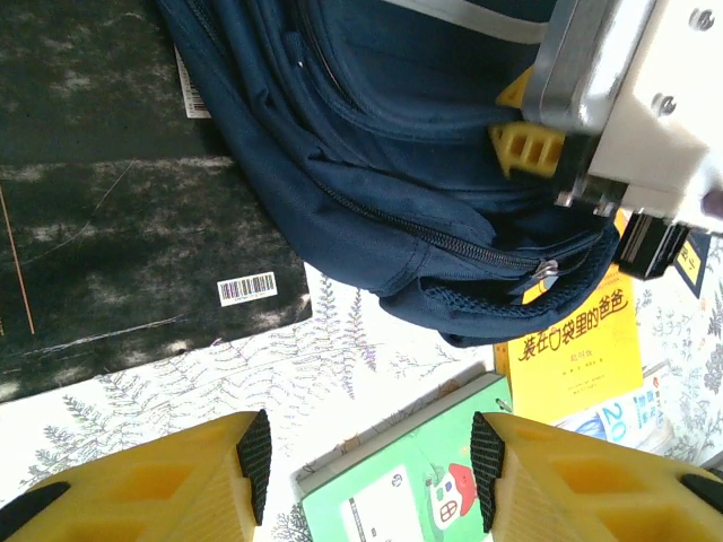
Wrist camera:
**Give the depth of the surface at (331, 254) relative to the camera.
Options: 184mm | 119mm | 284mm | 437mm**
184mm

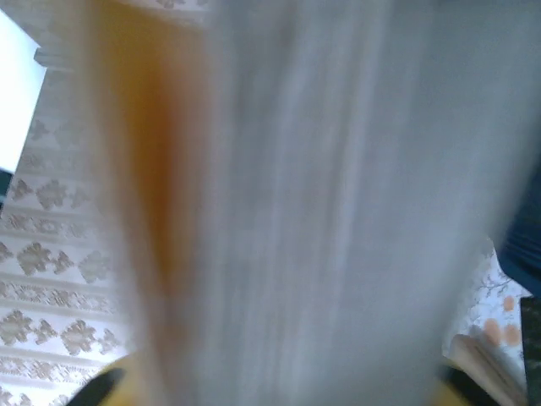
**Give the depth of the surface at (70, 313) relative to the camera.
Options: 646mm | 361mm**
646mm

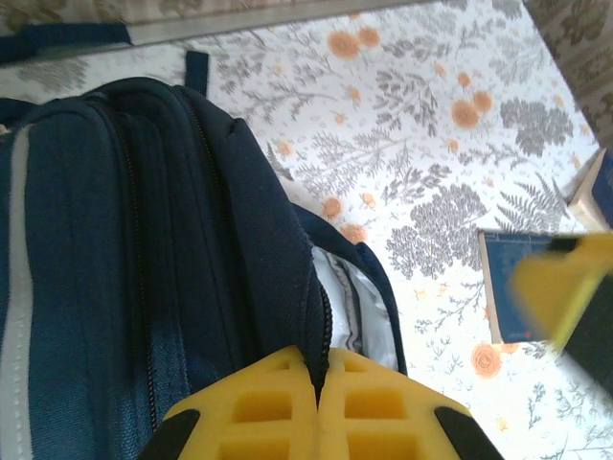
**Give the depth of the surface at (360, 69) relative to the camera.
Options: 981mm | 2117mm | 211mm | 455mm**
455mm

